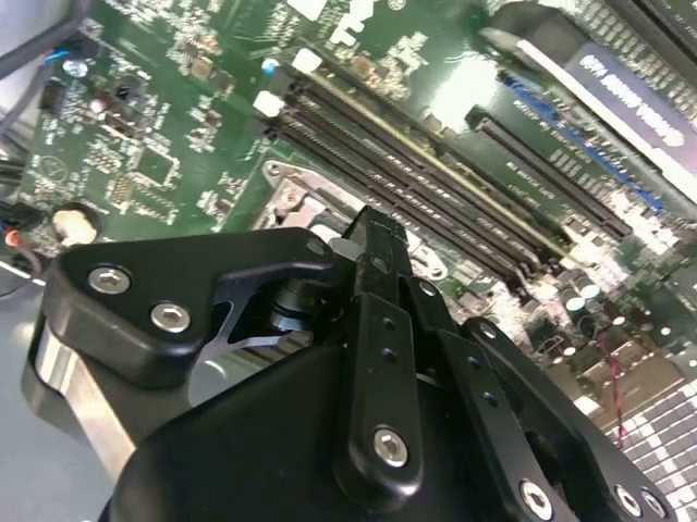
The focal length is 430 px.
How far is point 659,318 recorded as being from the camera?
219 mm

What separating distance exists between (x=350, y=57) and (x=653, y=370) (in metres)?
0.212

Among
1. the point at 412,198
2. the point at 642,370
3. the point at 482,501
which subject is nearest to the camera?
the point at 482,501

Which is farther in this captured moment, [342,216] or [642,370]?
[642,370]

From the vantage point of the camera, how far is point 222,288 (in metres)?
0.087

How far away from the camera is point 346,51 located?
167mm

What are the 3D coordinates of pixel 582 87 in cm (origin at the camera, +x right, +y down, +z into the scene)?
(5.8, -4.2, 10.5)

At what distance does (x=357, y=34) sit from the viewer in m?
0.164

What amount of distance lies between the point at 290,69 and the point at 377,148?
48mm

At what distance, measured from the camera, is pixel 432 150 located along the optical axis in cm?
18.5

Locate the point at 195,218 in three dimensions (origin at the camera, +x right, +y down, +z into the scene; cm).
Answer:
(-7.4, -1.9, 20.9)

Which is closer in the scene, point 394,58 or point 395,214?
point 394,58

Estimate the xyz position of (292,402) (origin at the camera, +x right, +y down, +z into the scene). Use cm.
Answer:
(-0.9, 2.4, 7.1)

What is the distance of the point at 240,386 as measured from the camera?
0.071 meters

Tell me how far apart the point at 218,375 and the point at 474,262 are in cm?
15.6

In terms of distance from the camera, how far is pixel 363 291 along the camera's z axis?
0.336ft

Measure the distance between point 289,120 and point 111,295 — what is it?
0.127 m

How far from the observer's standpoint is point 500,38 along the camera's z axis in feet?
0.400

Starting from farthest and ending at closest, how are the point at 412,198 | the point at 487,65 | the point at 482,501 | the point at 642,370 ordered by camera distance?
the point at 642,370, the point at 412,198, the point at 487,65, the point at 482,501

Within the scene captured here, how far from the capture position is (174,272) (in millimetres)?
81

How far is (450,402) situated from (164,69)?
0.167m

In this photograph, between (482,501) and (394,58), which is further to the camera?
(394,58)

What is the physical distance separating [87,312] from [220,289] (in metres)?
0.026
